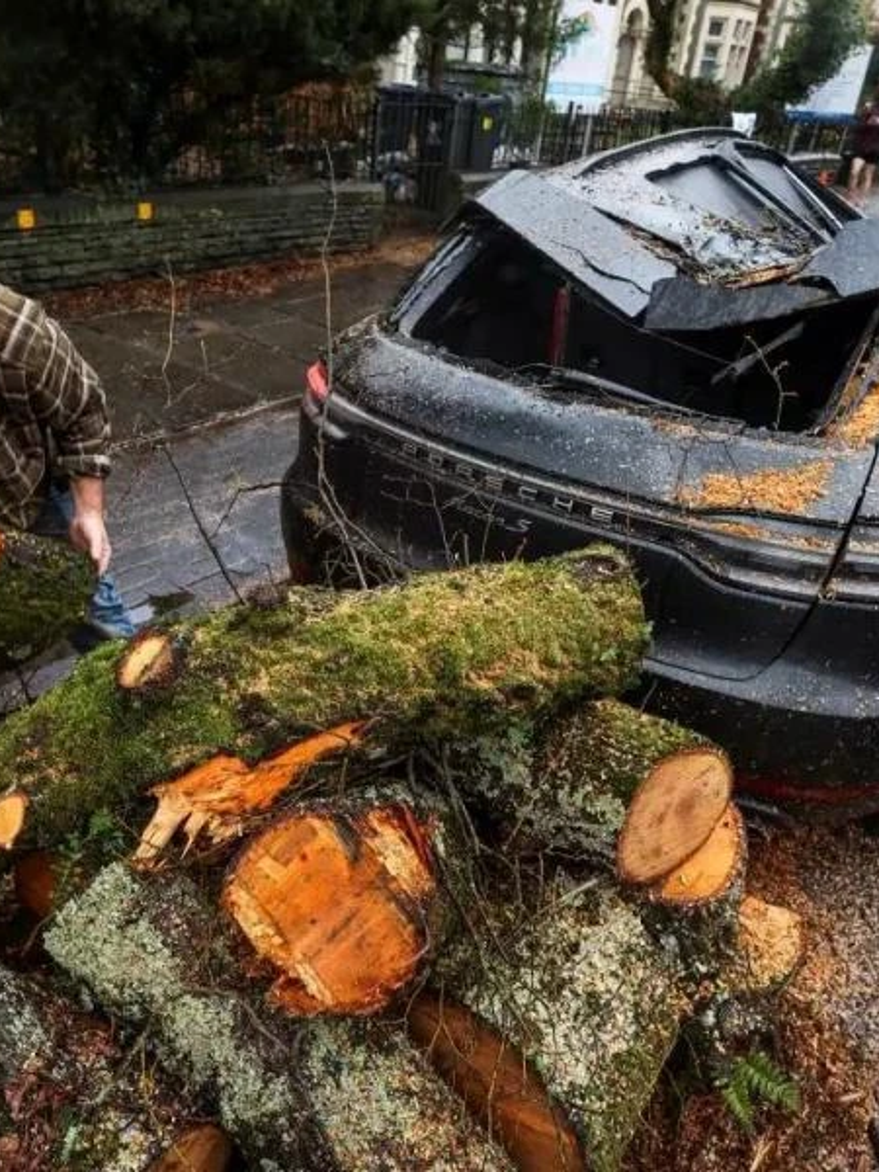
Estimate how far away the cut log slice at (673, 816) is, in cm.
193.9
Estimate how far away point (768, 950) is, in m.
2.164
